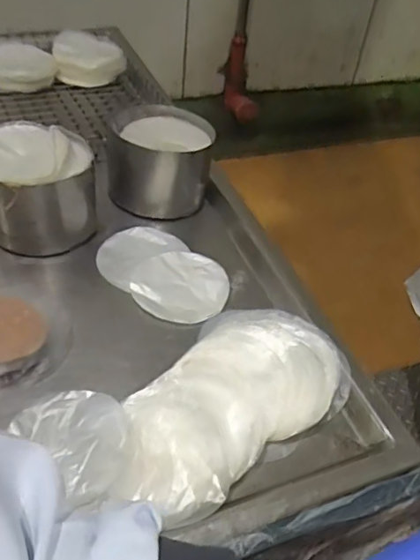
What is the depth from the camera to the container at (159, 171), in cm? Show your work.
Edge pixels: (160, 104), (160, 220)
Real size across the line of sight ≈ 17.0 cm
Apparent size = 220 - 104 = 116 px
Focal length ≈ 540 px
Depth = focal length · real size / apparent size = 540 · 17.0 / 116 = 79.1 cm
